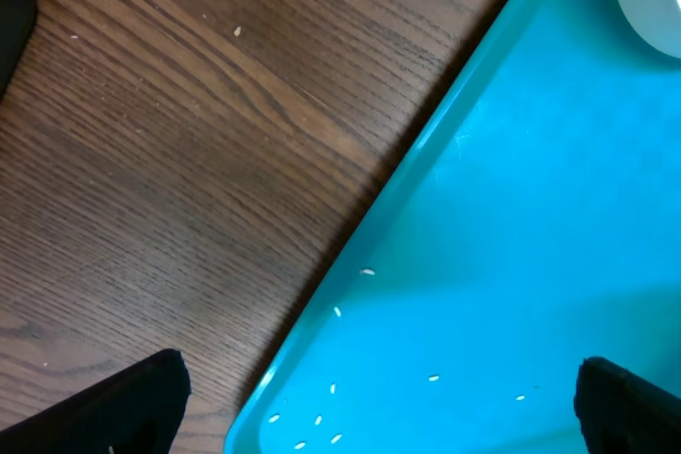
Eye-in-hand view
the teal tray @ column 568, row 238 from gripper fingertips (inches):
6.0
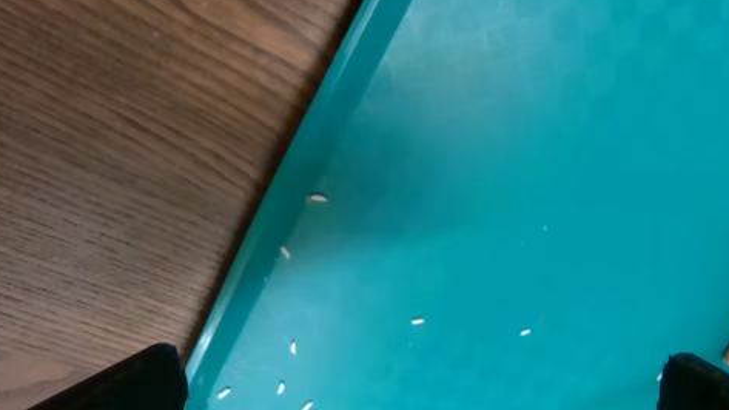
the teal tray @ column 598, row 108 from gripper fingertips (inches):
6.0
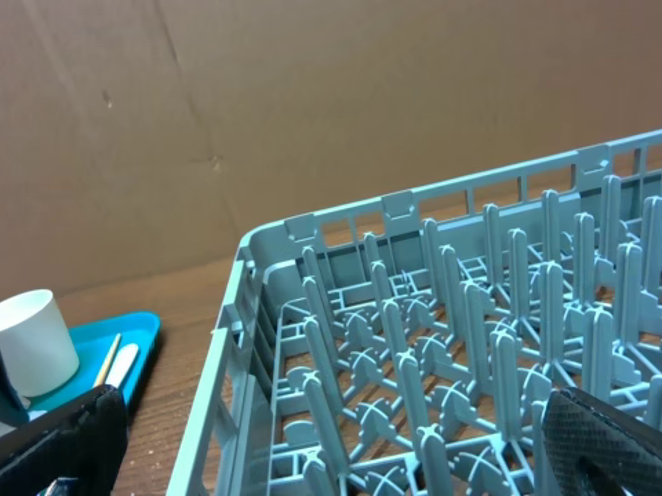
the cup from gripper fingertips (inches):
15.8
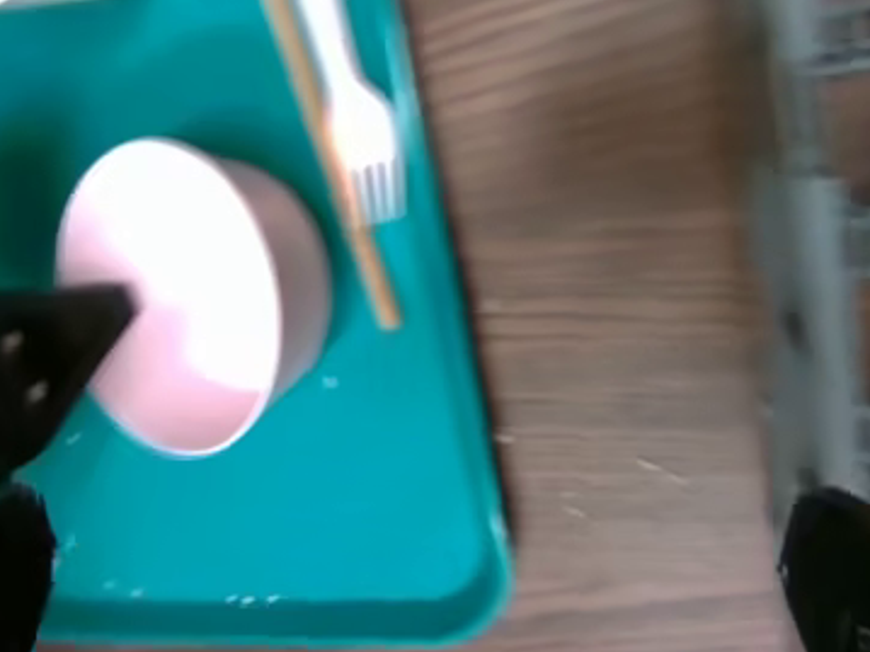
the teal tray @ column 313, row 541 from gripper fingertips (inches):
12.1
